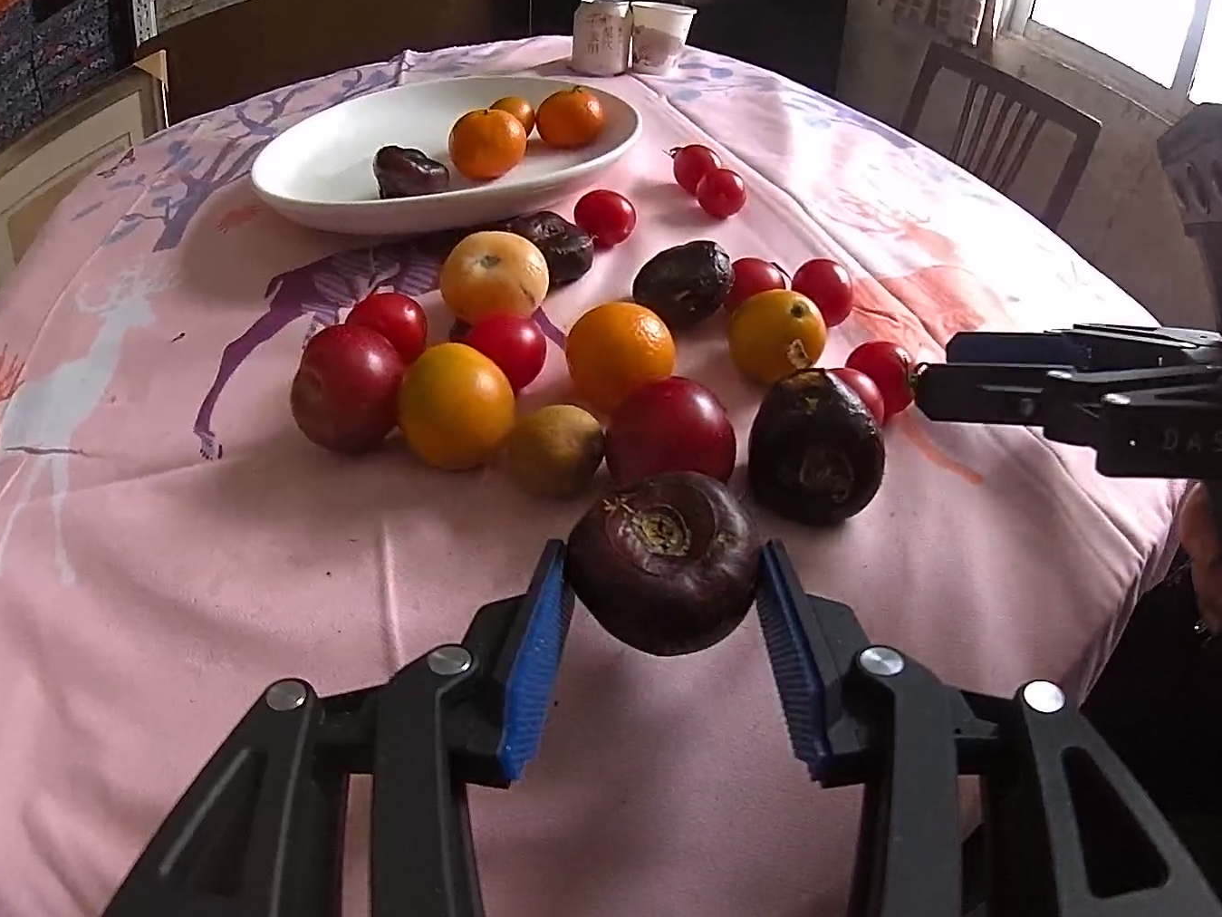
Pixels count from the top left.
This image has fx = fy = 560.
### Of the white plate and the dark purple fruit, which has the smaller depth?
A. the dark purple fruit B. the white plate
A

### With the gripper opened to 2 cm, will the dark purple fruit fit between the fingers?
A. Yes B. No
B

